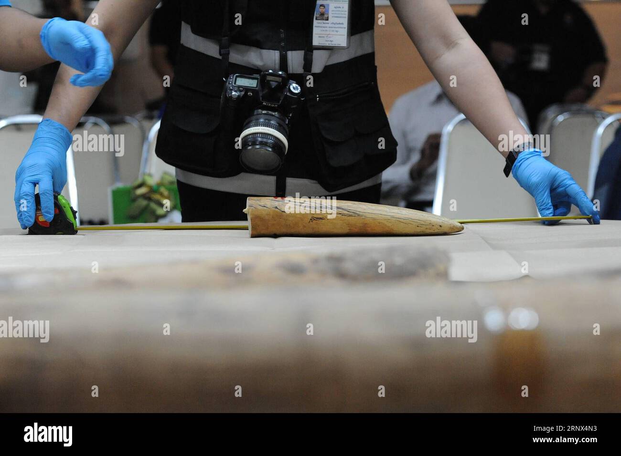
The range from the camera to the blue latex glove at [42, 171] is 138 cm.
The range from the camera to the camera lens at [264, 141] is 132 cm.
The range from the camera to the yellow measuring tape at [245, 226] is 137 cm.
